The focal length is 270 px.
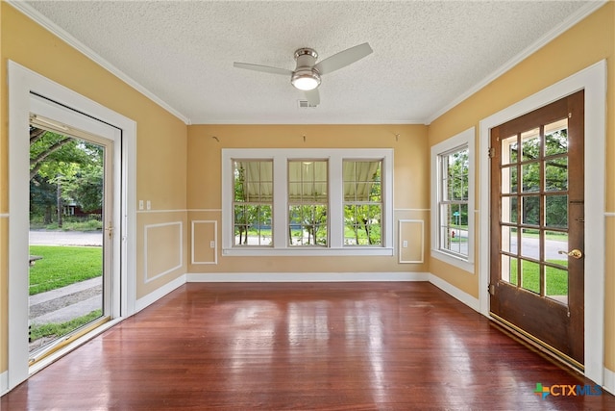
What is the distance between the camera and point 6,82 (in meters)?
1.72

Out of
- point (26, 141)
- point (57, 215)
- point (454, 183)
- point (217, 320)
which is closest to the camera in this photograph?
point (26, 141)

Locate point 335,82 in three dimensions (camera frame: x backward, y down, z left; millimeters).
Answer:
(-2943, -1354, -312)

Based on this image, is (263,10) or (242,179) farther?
(242,179)

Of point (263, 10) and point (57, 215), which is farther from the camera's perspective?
point (57, 215)

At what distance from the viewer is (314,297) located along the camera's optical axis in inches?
138

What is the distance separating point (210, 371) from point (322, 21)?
106 inches

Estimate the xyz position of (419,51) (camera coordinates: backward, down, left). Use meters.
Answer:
(-2.36, -1.36, -0.99)

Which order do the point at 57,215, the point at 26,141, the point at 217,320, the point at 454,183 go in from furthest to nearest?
the point at 454,183
the point at 217,320
the point at 57,215
the point at 26,141

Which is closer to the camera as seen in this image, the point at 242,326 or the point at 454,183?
the point at 242,326

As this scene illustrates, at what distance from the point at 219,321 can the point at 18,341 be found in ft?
4.80

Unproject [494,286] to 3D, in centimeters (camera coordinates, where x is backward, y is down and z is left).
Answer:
(-284, 86, -198)

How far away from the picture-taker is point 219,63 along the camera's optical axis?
8.37 ft

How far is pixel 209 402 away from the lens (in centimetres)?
166

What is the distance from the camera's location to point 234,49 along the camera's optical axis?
91.4 inches

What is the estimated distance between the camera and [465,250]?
351cm

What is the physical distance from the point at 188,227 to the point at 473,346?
3.94 m

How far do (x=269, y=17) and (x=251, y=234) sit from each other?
10.3ft

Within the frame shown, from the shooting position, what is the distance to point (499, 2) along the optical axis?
5.90ft

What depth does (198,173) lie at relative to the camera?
426 cm

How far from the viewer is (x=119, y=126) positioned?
2.80 m

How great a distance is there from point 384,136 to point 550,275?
2.78 metres

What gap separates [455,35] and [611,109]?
3.77ft
